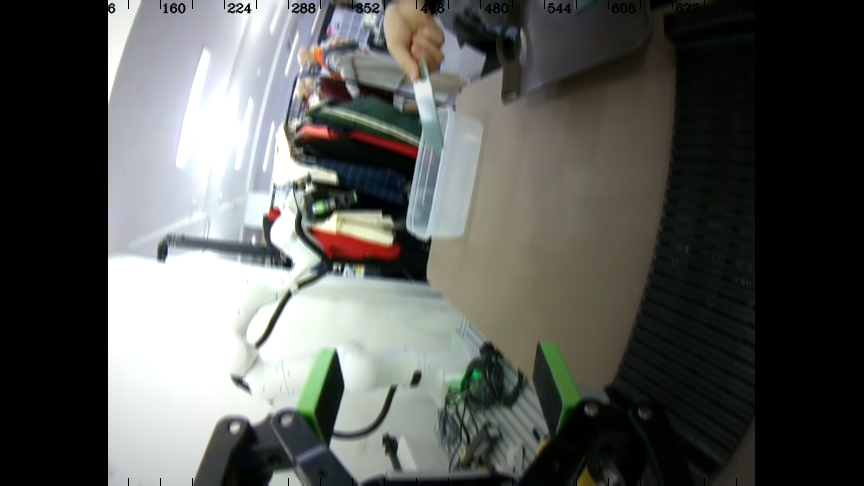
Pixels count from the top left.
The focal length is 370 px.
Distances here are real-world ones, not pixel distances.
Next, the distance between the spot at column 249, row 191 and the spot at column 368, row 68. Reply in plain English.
The spot at column 368, row 68 lies at a distance from the spot at column 249, row 191 of about 3.77 m.
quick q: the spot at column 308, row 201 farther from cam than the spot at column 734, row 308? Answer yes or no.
Yes.
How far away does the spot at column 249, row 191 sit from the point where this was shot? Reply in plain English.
From the lens, the spot at column 249, row 191 is about 5.48 m away.
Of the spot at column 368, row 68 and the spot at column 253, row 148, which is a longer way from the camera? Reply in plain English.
From the camera's viewpoint, the farther of the spot at column 368, row 68 and the spot at column 253, row 148 is the spot at column 253, row 148.
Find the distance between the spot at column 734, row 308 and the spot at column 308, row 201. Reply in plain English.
As the crow flies, the spot at column 734, row 308 to the spot at column 308, row 201 is 0.96 m.
